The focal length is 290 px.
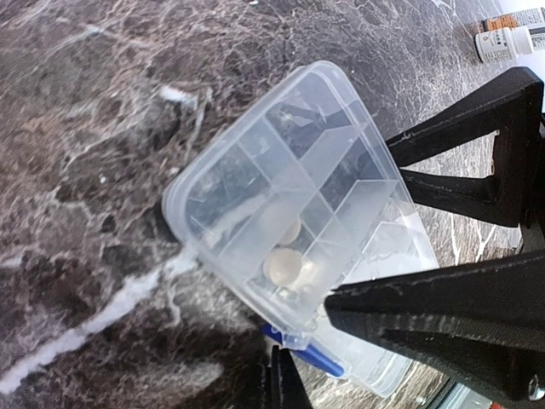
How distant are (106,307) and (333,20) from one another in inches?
5.22

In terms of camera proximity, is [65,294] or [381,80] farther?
[381,80]

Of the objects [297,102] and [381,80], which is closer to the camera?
[297,102]

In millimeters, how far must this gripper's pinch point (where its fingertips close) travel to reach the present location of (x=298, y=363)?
19

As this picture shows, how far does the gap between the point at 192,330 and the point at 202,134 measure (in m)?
0.058

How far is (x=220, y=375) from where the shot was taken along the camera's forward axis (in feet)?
0.284

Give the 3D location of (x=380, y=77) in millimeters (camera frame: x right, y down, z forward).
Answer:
(54, -60, 121)

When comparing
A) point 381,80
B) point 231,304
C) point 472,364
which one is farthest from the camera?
point 381,80

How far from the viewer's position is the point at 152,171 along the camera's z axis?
0.073 m

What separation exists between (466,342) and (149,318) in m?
0.089

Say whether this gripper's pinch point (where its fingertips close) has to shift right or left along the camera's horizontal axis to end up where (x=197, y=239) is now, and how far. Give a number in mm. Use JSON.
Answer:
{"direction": "left", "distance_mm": 21}

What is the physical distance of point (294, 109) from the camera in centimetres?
9.3

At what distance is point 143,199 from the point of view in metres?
0.072

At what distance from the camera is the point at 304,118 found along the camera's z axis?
0.095 m

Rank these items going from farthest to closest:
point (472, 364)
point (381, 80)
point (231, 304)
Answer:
point (381, 80)
point (231, 304)
point (472, 364)

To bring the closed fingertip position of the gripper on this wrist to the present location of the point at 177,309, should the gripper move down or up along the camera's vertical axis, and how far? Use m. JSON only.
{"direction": "up", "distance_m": 0.024}

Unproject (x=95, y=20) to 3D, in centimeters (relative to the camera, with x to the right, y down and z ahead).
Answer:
(-4.7, -5.1, 6.0)

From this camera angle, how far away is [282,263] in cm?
9.2

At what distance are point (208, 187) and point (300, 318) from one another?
0.180 ft

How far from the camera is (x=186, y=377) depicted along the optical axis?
0.080 m

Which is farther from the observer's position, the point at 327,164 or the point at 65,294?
the point at 327,164

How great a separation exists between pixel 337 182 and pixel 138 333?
0.271 feet

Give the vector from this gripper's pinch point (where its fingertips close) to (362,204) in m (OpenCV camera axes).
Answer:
(0.035, -0.054, 0.017)

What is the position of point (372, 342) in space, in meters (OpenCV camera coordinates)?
(0.029, 0.037, 0.070)

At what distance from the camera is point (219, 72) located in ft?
0.265

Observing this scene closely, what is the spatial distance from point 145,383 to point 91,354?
19mm

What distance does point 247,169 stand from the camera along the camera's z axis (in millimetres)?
86
